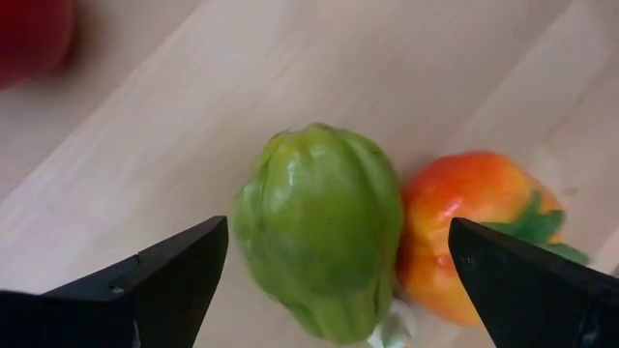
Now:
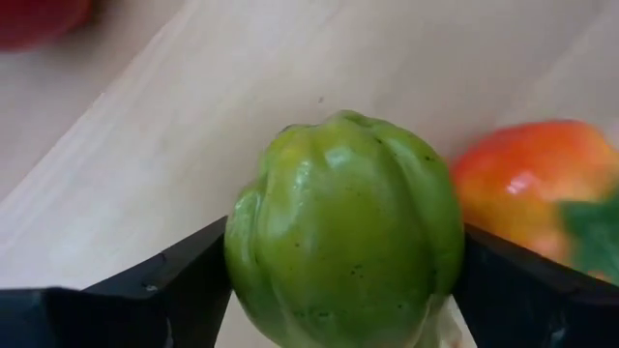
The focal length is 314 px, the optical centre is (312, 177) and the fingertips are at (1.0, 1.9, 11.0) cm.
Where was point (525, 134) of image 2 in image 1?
[458, 162]
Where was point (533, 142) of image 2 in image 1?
[464, 169]
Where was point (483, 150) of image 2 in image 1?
[428, 174]
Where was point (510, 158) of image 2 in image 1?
[446, 182]
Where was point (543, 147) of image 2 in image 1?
[470, 174]
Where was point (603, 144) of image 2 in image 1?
[515, 173]
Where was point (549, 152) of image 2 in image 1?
[475, 178]
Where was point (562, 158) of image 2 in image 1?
[485, 183]
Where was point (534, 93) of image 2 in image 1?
[471, 123]
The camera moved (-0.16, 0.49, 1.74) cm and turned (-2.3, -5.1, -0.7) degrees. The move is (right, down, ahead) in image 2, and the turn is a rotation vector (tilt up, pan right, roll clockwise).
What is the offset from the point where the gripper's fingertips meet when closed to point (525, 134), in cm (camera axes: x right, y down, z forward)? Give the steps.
Match in image 1: (458, 162)
Lens distortion: small
Without the rotation = (458, 162) rotated by (2.3, 5.1, 0.7) degrees = (494, 150)
Shift in x = 494 - 525 = -31 px
Pixels from centre = 494 - 312 = 182 px
Depth = (focal length · move right - pixels from centre · move ahead) / shift = (314 · (-0.16) - 182 · 1.74) / (-31) = (-50.24 - 316.68) / (-31) = -366.92 / (-31) = 11.8 cm
Right of the camera = (x - centre x) · depth / focal length = (525 - 312) · 11.8 / 314 = 8.0 cm
Down from the camera = (y - centre y) · depth / focal length = (134 - 177) · 11.8 / 314 = -1.6 cm
From the fingertips = (right, down, depth) - fingertips = (8.0, -1.6, 11.8) - (1.0, 1.9, 11.0) = (7.0, -3.5, 0.8) cm
Between the fingers? no
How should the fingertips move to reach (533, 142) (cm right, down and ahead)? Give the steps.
Match in image 1: (464, 169)
Lens distortion: small
Without the rotation = (464, 169) rotated by (2.3, 5.1, 0.7) degrees = (501, 158)
Shift in x = 501 - 533 = -32 px
Pixels from centre = 501 - 312 = 189 px
Depth = (focal length · move right - pixels from centre · move ahead) / shift = (314 · (-0.16) - 189 · 1.74) / (-32) = (-50.24 - 328.86) / (-32) = -379.1 / (-32) = 11.8 cm
Right of the camera = (x - centre x) · depth / focal length = (533 - 312) · 11.8 / 314 = 8.3 cm
Down from the camera = (y - centre y) · depth / focal length = (142 - 177) · 11.8 / 314 = -1.3 cm
From the fingertips = (right, down, depth) - fingertips = (8.3, -1.3, 11.8) - (1.0, 1.9, 11.0) = (7.3, -3.2, 0.8) cm
Between the fingers? no
